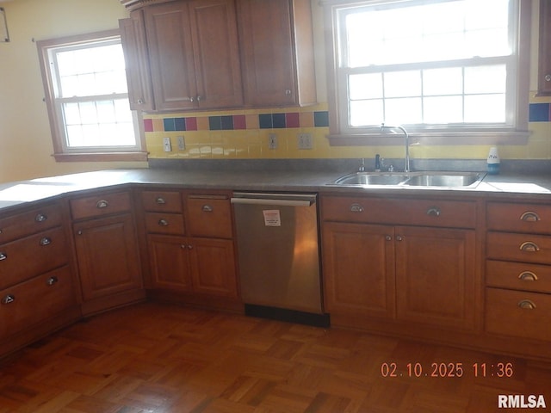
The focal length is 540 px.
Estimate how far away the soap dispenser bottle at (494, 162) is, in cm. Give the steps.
Endpoints: (493, 146), (493, 174)
Real span ~ 15.4 cm
Apparent span = 174 - 146 = 28 px
Distance from the camera = focal length * real span / apparent span = 540 * 15.4 / 28 = 297.0 cm
